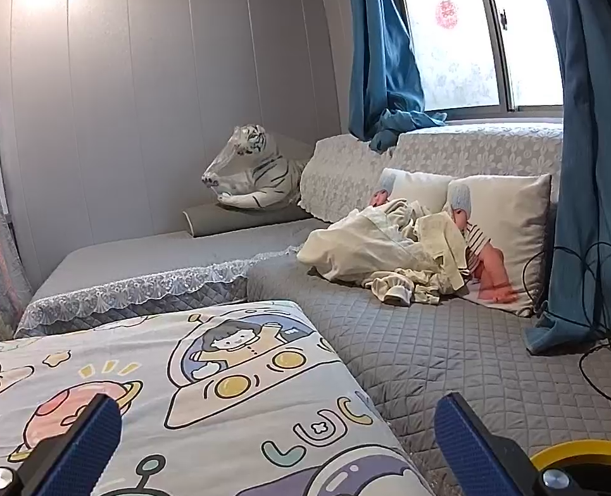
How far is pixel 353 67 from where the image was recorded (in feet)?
6.175

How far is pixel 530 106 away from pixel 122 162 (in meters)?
2.236

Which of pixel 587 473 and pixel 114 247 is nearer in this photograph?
pixel 587 473

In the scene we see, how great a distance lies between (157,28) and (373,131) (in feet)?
4.955

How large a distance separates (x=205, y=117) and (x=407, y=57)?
127.6 centimetres

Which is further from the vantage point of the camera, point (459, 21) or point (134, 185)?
point (134, 185)

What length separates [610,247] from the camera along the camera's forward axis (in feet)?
2.390

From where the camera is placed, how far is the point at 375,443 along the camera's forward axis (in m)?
0.355

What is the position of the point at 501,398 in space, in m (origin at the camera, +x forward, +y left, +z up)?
(0.560, -0.335, -0.243)

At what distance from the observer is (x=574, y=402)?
51.4cm

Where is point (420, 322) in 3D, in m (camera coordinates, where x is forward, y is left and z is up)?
(0.884, -0.275, -0.171)

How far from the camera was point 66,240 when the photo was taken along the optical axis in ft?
6.880

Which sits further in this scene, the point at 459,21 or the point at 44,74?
the point at 44,74

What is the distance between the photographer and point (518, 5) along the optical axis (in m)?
1.324

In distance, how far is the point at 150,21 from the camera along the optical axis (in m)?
2.046

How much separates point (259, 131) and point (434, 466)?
1.988 m

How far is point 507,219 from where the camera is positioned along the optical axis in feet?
3.124
